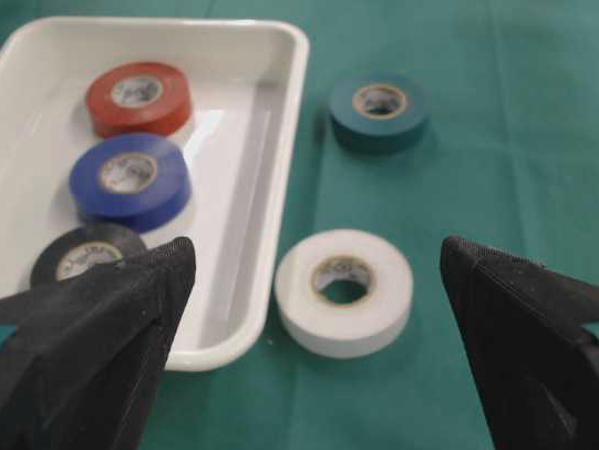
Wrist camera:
1. Estimate how far from the lens the white roll at 344,292 is. Give it in mm. No need to be exact.
~407 mm
2. What distance is there between pixel 430,369 and the white roll at 344,292 (mm)? No need to be exact.
~67 mm
3. Measure pixel 1,385 to pixel 82,69, straight line. Give it in mm. No need to be exact.
~500 mm
4. From where this photo was taken, how far away is pixel 255,370 (mm)? No need to be exact.
~377 mm
5. Work out how far pixel 150,43 is from the camera's viewpoint. Give it in mm. No need to be exact.
~535 mm
6. What is the depth separation between pixel 1,385 and pixel 430,369, the farther of the two (mm)? No need to be exact.
~283 mm
7. Pixel 225,82 is how far from the camera (mm)? No need to be exact.
~543 mm
